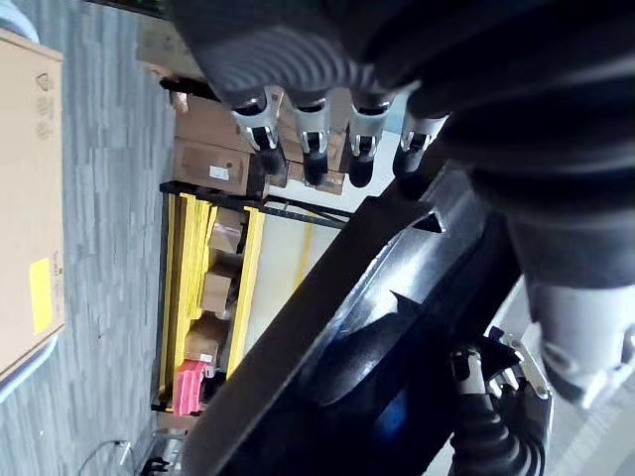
| pixel (269, 350) depth estimate | 0.148 meters |
| pixel (356, 286) camera depth | 0.140 meters |
| d(pixel (88, 43), pixel (408, 216)) | 1.270 meters |
| distance from camera to pixel (484, 196) | 0.083 meters |
